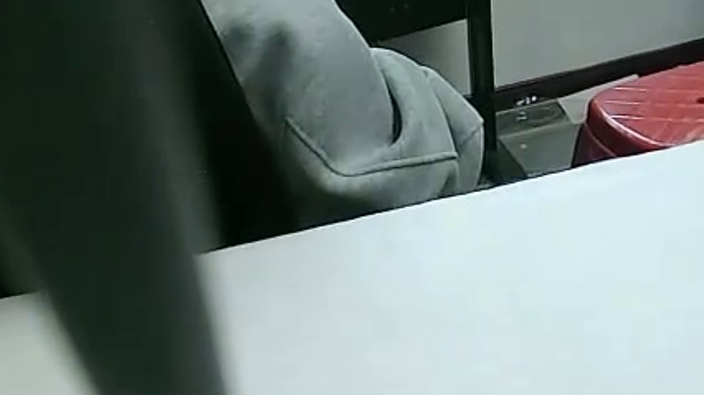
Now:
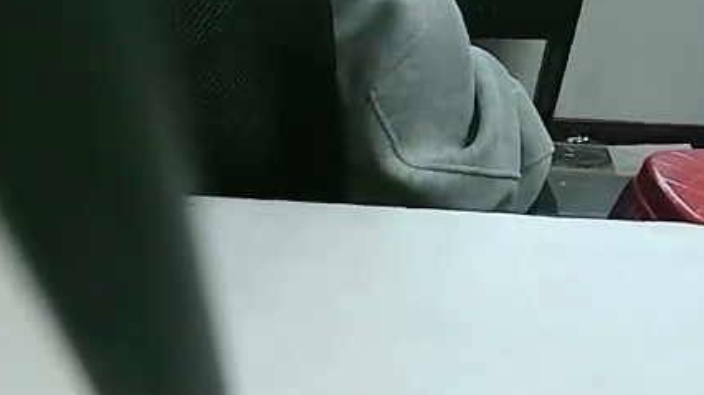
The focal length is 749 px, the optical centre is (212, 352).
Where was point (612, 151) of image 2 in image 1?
[562, 102]
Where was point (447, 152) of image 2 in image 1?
[377, 153]
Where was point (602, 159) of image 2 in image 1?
[555, 113]
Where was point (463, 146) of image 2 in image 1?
[391, 142]
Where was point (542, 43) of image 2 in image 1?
[463, 23]
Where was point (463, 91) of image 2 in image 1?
[375, 93]
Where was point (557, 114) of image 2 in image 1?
[499, 84]
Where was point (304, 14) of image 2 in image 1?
[203, 68]
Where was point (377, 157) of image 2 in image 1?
[312, 178]
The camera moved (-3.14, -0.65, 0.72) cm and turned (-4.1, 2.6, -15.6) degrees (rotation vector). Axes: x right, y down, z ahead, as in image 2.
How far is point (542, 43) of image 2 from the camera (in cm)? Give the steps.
Match in image 1: (463, 23)
Lens distortion: small
With the camera's turn undone = (463, 23) rotated by (4.1, -2.6, 15.6) degrees = (520, 41)
Disparity in x = 520 - 542 = -22 px
Pixels from centre = 520 - 212 = 308 px
Depth = (focal length * move right - pixels from centre * move ahead) / disparity = (749 * (-3.14) - 308 * 0.72) / (-22) = (-2351.86 - 221.76) / (-22) = -2573.62 / (-22) = 117.0 cm
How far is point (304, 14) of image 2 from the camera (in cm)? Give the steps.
Match in image 1: (203, 68)
Lens distortion: small
With the camera's turn undone = (203, 68) rotated by (4.1, -2.6, 15.6) degrees = (255, 9)
Disparity in x = 255 - 304 = -49 px
Pixels from centre = 255 - 212 = 43 px
Depth = (focal length * move right - pixels from centre * move ahead) / disparity = (749 * (-3.14) - 43 * 0.72) / (-49) = (-2351.86 - 30.96) / (-49) = -2382.82 / (-49) = 48.6 cm
